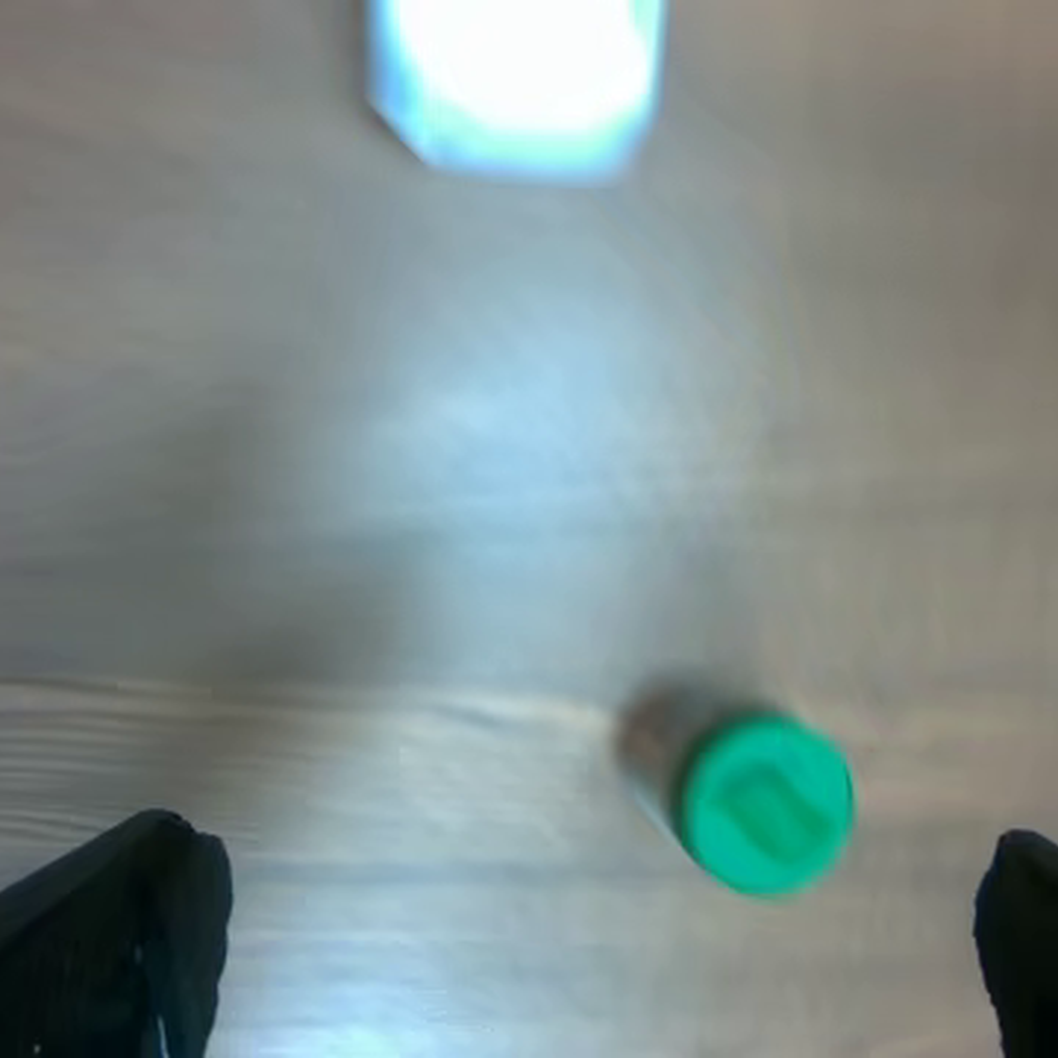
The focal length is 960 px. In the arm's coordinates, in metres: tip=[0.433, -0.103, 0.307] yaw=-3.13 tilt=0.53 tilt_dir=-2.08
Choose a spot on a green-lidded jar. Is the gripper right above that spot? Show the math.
Green-lidded jar: at (742, 780)
Going straight down, the gripper lands at: (376, 609)
Offset right in the image ~ 0.125 m
Offset up in the image ~ -0.056 m
Image right, in the arm's axes = (cos(yaw), sin(yaw)) = (cos(-3.13), sin(-3.13)) = (-1.000, -0.012)
Image up, in the arm's axes = (-sin(yaw), cos(yaw)) = (0.012, -1.000)
Move = offset right * image right + offset up * image up = 0.125 * (-1.000, -0.012) + (-0.056) * (0.012, -1.000) = (-0.126, 0.054) m
New position = tip + move = (0.433, -0.103) + (-0.126, 0.054) = (0.307, -0.049) m
Length of the move = sqrt((-0.126)**2 + 0.054**2) = 0.137 m
Lined up (within 0.02 m)? 0.137 >= 0.02, so no
